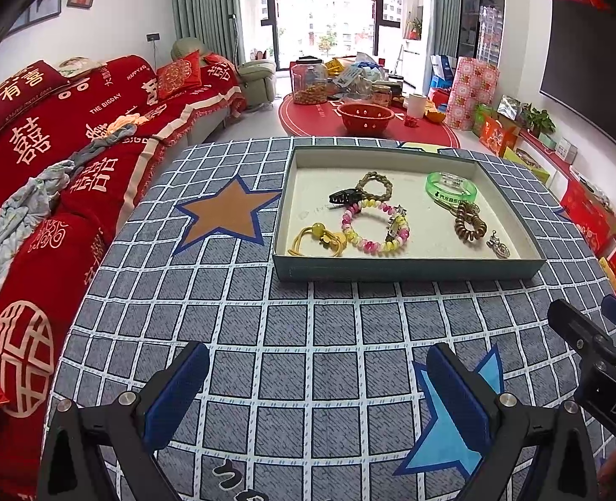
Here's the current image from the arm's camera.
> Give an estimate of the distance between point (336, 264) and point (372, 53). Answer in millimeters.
4831
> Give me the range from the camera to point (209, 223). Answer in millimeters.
297
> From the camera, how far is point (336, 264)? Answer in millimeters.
211
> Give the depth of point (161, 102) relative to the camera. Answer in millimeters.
1423
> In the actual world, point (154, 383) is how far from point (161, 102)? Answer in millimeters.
2015
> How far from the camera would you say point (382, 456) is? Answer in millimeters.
128
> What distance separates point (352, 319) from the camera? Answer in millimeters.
203
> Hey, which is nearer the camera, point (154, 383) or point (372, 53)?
point (154, 383)
